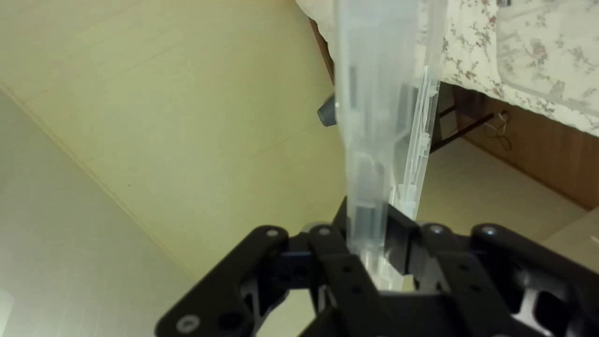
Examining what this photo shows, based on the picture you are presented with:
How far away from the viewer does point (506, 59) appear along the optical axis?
1.02 m

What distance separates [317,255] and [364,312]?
0.104ft

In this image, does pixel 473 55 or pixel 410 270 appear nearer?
pixel 410 270

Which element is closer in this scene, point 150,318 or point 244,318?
point 244,318

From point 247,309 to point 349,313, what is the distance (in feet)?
0.11

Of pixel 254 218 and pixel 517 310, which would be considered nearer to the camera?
pixel 517 310

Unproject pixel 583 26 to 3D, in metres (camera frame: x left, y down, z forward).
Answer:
(-0.622, -0.319, 0.759)

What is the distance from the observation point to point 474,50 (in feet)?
3.66

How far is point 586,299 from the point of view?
0.09 meters

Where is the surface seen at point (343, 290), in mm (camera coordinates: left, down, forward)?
(-11, 31, 87)

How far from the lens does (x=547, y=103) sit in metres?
0.95

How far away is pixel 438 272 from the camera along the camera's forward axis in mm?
103

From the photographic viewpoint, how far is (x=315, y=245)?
116mm

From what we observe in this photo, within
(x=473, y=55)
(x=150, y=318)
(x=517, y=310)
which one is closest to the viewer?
(x=517, y=310)

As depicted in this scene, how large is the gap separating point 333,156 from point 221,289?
2516 mm

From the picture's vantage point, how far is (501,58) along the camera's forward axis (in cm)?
103.1

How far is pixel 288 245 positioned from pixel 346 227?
3.4cm

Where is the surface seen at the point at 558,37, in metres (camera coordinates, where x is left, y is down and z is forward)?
(-0.619, -0.321, 0.828)

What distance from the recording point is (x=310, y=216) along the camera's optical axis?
2766mm

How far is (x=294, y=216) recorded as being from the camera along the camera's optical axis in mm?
2704

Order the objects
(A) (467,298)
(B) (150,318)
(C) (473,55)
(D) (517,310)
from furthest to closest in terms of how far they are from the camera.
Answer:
1. (B) (150,318)
2. (C) (473,55)
3. (D) (517,310)
4. (A) (467,298)

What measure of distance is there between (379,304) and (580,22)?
977mm

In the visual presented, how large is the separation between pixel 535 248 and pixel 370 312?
0.07 m
